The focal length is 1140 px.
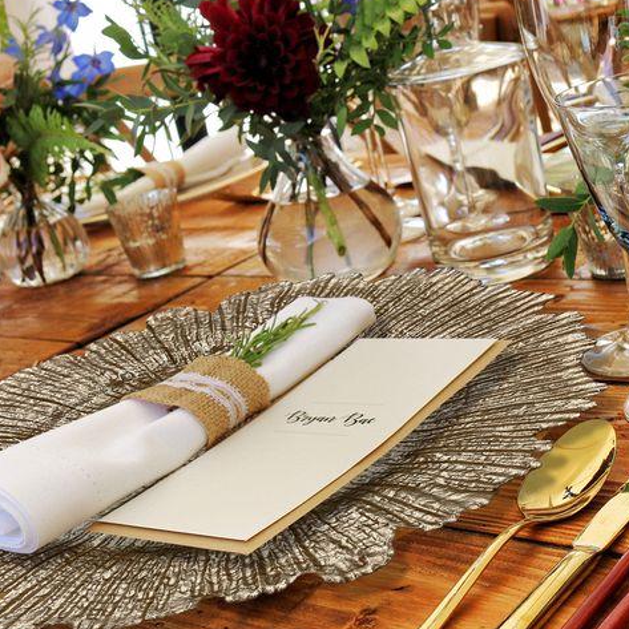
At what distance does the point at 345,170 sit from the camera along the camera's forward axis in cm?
103

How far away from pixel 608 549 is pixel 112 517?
257 mm

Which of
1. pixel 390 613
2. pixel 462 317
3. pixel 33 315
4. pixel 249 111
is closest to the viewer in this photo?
pixel 390 613

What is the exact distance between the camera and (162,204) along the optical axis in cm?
129

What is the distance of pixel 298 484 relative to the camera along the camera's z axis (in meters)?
0.58

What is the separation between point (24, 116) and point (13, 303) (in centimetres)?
22

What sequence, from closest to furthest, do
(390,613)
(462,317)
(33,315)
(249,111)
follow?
(390,613) → (462,317) → (249,111) → (33,315)

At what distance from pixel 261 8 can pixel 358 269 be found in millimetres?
258

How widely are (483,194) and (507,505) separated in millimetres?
464

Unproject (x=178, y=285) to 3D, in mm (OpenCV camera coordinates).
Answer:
(-148, -32, 1240)

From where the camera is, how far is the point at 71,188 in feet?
4.53

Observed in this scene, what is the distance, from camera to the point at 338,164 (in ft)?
3.38

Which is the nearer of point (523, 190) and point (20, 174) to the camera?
point (523, 190)

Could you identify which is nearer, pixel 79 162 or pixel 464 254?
pixel 464 254

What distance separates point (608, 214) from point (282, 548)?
25 centimetres

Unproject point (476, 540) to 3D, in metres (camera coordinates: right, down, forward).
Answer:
(0.08, 0.11, 0.56)

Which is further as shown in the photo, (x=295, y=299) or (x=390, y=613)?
(x=295, y=299)

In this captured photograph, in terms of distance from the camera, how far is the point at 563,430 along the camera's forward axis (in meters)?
0.64

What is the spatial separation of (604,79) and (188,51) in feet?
1.42

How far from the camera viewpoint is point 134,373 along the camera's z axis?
839mm

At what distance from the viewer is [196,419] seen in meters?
0.67

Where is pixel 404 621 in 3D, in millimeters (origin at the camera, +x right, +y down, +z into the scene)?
(39, 134, 500)

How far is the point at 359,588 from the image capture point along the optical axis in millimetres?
535
